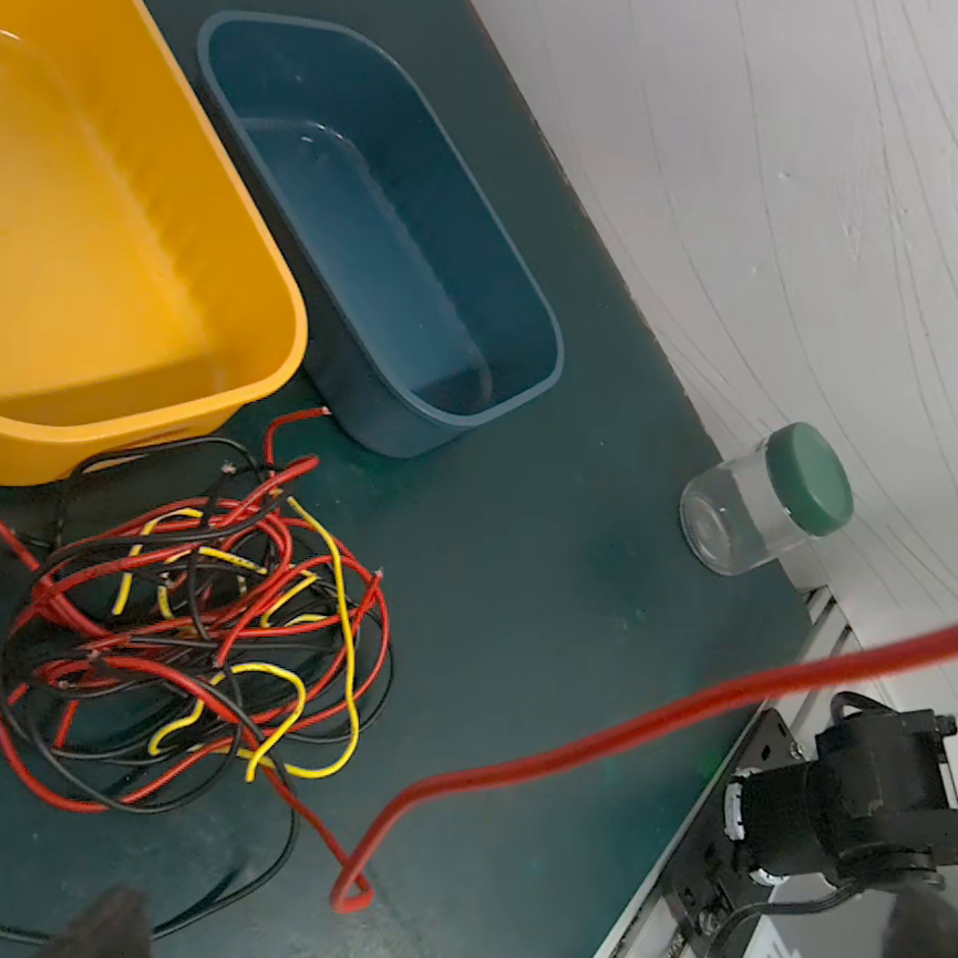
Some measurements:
Does the jar surpass 0.031 m in width?
Answer:
yes
the depth at the blue tub? Use m. A rough figure will do. Just the number.
Answer:
0.49
Longest side of the jar — how long? Use m. A rough figure will do. Just the number.
Answer:
0.13
